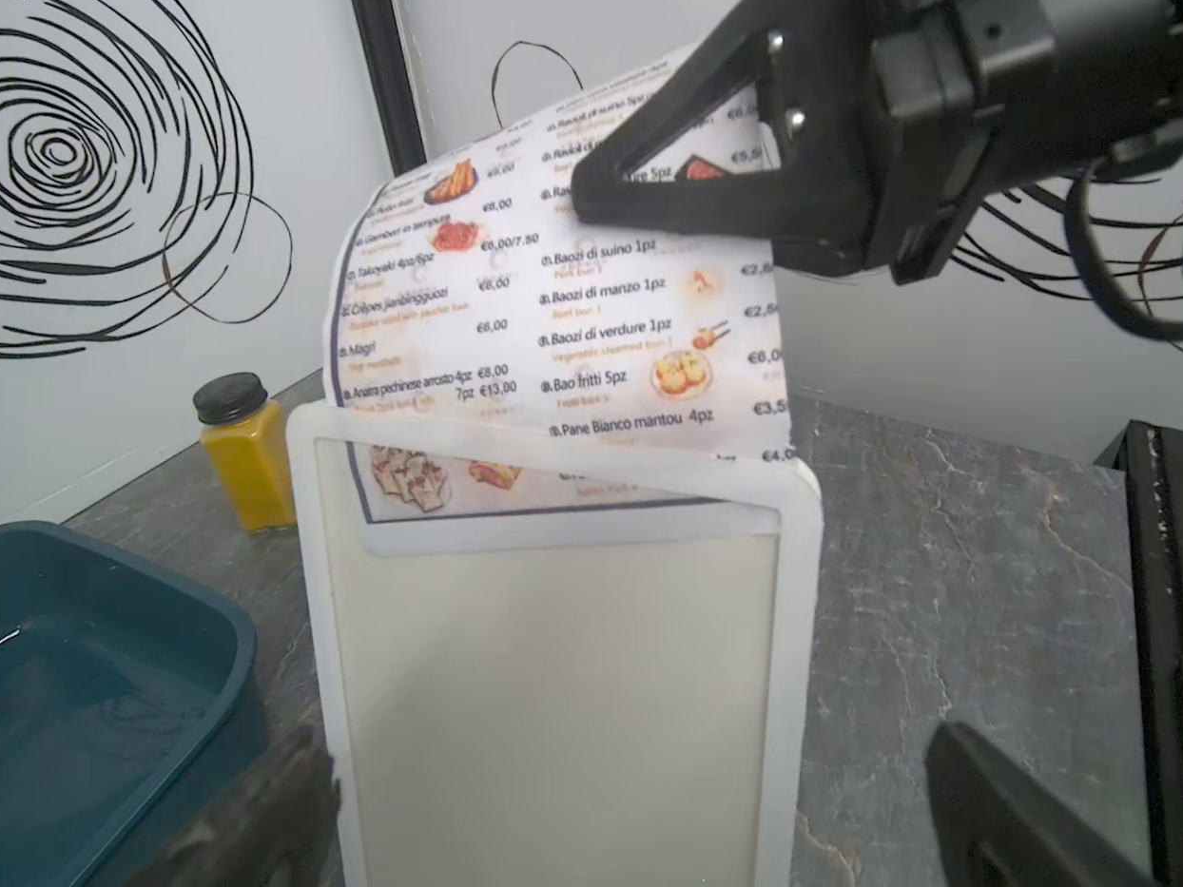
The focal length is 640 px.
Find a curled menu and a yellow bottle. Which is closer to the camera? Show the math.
Curled menu: pixel (514, 316), depth: about 18.2 cm
Yellow bottle: pixel (242, 419), depth: about 43.2 cm
Depths: 18.2 < 43.2
Answer: curled menu
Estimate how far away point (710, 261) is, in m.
0.170
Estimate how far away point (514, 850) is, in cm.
20.8
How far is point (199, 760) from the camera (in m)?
0.269
